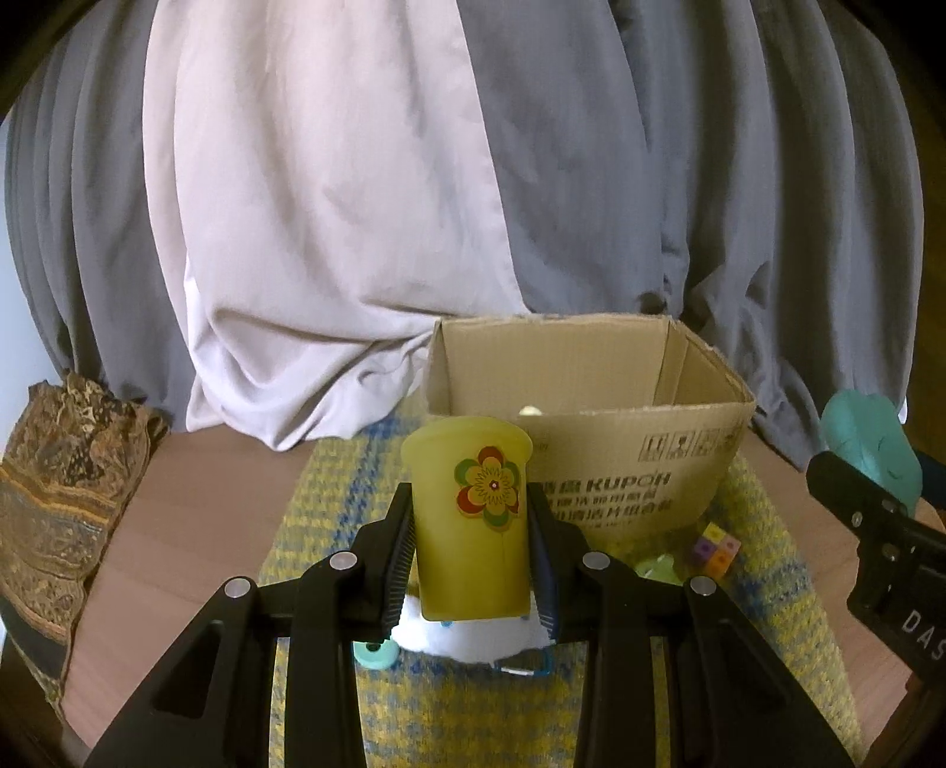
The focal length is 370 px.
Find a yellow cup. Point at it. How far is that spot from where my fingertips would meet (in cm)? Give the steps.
Where the fingertips would meet: pixel (469, 496), depth ≈ 13.1 cm
Yellow cup: pixel (465, 462), depth ≈ 9.9 cm
Ahead = object depth - fingertip depth = 9.9 - 13.1 = -3.2 cm
Right of the fingertips ≈ -0.1 cm
Down from the fingertips ≈ -1.8 cm
Straight-line distance = √(ahead² + right² + down²) = √((-3.2)² + (-0.1)² + (-1.8)²) = 3.7 cm
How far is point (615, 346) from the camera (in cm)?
33.3
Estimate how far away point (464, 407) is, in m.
0.375
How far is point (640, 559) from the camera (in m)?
0.270
